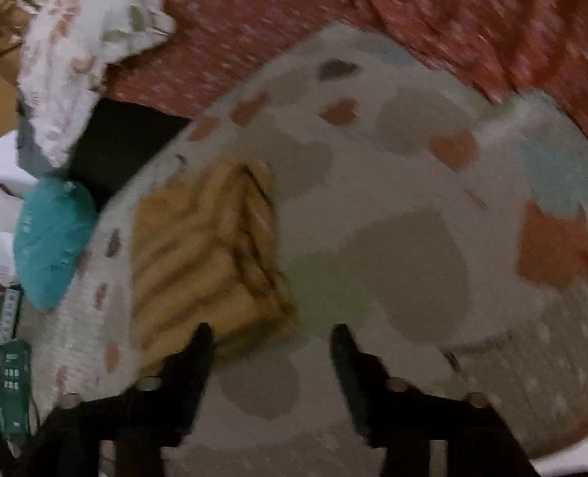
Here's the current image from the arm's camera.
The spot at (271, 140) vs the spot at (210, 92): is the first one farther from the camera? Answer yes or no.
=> no
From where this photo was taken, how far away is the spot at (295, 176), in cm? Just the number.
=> 35.5
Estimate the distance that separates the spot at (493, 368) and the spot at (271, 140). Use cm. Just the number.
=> 39.6
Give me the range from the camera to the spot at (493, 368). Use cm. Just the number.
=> 15.6
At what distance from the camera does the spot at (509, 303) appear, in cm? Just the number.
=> 17.0
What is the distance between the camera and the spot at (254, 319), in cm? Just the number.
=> 23.5
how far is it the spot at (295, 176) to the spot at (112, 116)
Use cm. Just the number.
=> 51.6
